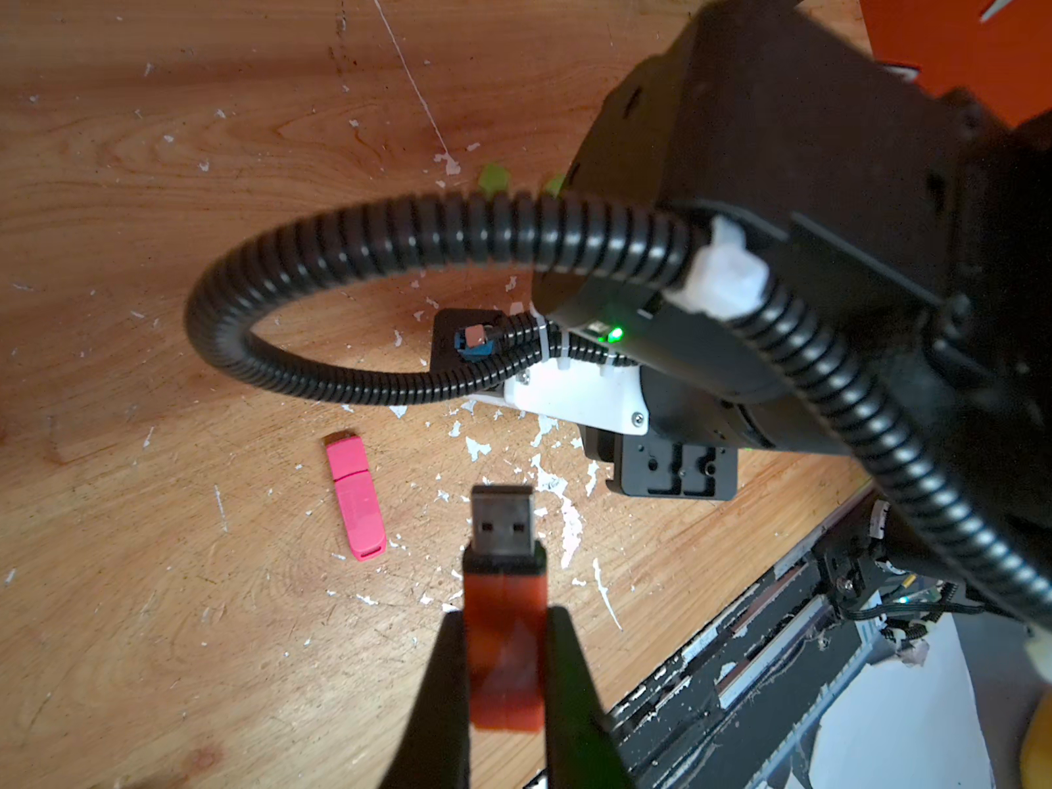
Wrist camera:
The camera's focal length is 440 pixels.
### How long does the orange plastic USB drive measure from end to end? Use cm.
4

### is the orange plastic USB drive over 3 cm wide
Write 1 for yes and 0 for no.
0

